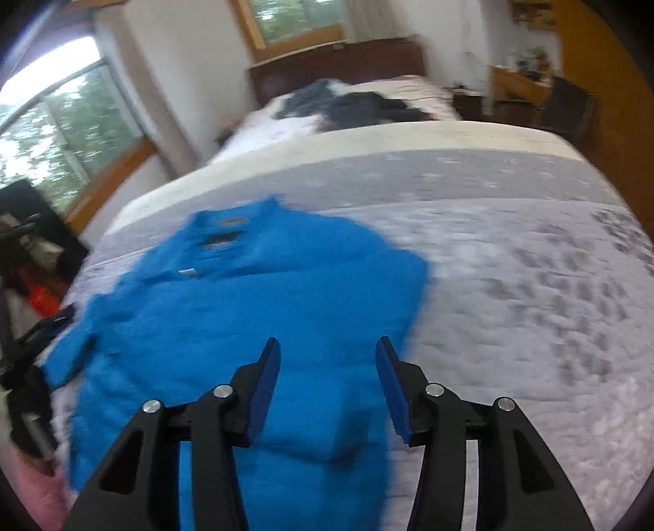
pixel (x=472, y=381) distance to camera (centimetres) ... 15.7
distance camera to pixel (x=213, y=137) (centimetres) ... 222.3
pixel (x=407, y=148) z-depth (centimetres) ... 37.7
measured distance pixel (x=433, y=173) to pixel (x=472, y=381) (centimetres) ... 28.0
